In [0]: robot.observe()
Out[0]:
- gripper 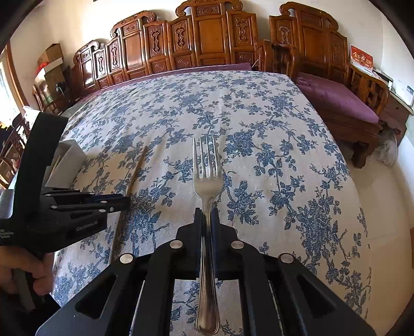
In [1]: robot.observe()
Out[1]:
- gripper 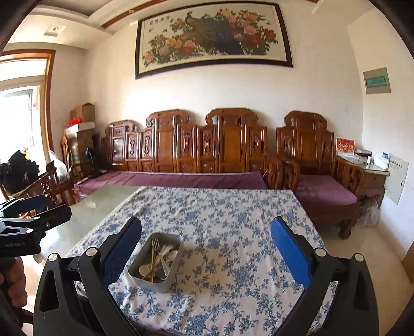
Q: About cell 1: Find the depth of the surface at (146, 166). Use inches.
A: 69.0 inches
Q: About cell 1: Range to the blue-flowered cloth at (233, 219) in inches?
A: 26.4 inches
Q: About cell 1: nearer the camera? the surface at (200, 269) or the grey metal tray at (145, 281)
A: the grey metal tray at (145, 281)
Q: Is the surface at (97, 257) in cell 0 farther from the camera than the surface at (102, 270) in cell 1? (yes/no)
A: yes
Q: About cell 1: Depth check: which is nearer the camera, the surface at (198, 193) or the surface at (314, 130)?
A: the surface at (198, 193)
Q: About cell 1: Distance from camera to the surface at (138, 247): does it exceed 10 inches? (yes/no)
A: yes
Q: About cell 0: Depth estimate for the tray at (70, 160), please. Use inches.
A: 9.4 inches
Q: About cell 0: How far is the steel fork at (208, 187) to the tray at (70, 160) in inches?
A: 11.9 inches
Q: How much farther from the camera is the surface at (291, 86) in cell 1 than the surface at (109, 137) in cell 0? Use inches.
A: 38.4 inches
